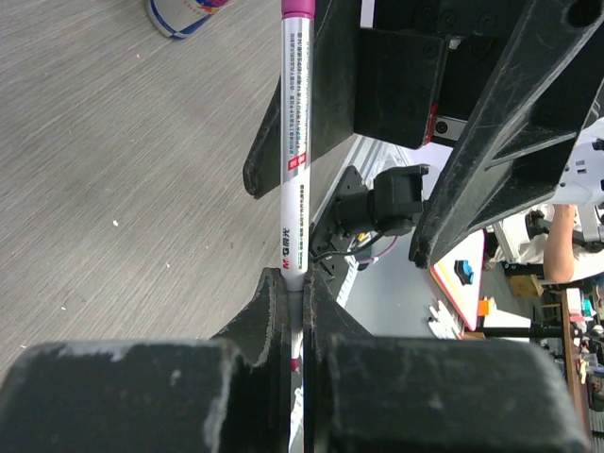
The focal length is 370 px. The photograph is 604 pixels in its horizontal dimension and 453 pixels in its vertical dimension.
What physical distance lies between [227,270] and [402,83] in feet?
0.980

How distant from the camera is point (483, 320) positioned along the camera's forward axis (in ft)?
11.789

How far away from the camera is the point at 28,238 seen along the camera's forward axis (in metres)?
0.274

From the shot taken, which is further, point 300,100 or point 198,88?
point 198,88

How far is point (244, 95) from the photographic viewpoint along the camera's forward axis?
474 millimetres

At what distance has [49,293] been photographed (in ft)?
0.911

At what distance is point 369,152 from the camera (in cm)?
71.0

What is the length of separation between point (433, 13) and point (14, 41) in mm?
316

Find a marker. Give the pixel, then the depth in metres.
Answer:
(294, 170), 0.125 metres

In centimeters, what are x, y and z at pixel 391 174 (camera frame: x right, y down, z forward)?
(11.7, -7.2, 49.0)

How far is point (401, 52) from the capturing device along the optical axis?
15.8 cm

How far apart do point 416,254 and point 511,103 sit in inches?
1.96

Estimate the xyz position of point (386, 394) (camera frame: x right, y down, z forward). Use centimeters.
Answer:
(0.7, 1.4, 3.1)

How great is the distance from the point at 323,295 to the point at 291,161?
0.046m

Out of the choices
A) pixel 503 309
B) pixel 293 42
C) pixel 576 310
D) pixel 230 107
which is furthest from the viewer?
pixel 503 309

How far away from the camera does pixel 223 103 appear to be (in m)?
0.443

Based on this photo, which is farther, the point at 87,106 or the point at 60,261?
the point at 87,106

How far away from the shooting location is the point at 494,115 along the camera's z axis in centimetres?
10.4
